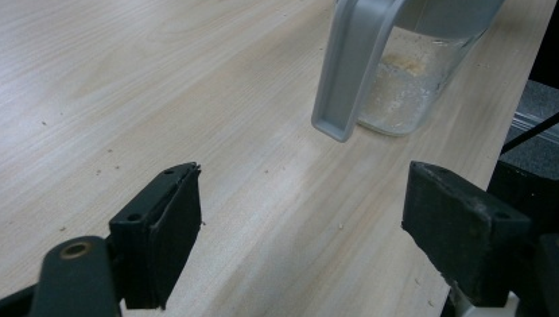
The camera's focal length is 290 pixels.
deeper object, the point at (311, 252) vs the point at (116, 259) = the point at (311, 252)
distance between the jar at (406, 91) and the point at (125, 248) = 14.7 cm
the jar at (406, 91) depth estimate = 15.5 cm
estimated depth of the point at (186, 135) = 18.0 cm
closer to viewer the point at (125, 248) vs the point at (35, 29) = the point at (125, 248)
sensor-to-point at (23, 111) distance = 18.7 cm
camera-to-point at (77, 176) distance = 16.1 cm
